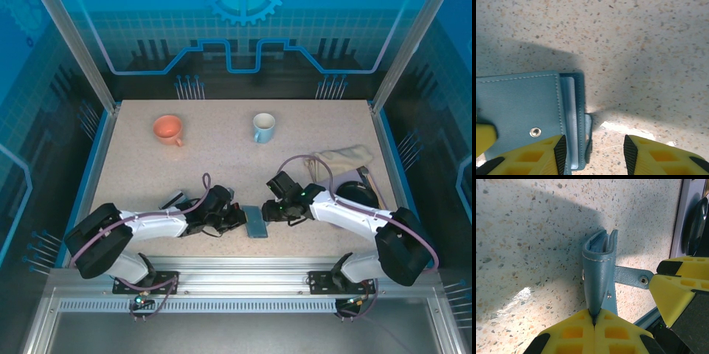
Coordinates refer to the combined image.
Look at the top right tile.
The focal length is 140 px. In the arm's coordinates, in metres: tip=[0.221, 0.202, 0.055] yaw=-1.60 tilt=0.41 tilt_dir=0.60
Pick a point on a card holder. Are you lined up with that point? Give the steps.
Card holder: pixel (519, 105)
Where the gripper would land: (607, 117)
Error right in the image ≈ -0.067 m
Error up in the image ≈ 0.018 m
Image right, in the arm's axes = (cos(yaw), sin(yaw)) = (cos(-1.60), sin(-1.60)) = (-0.029, -1.000)
Image up, in the arm's axes = (-sin(yaw), cos(yaw)) = (1.000, -0.029)
Move = error right · image right + error up · image up = -0.067 · (-0.029, -1.000) + 0.018 · (1.000, -0.029) = (0.020, 0.066) m
New position = tip + move = (0.221, 0.202) + (0.020, 0.066) = (0.241, 0.268) m
Length of the move = √(0.020² + 0.066²) = 0.069 m
Lined up (within 0.02 m)? 0.069 ≥ 0.02, so no
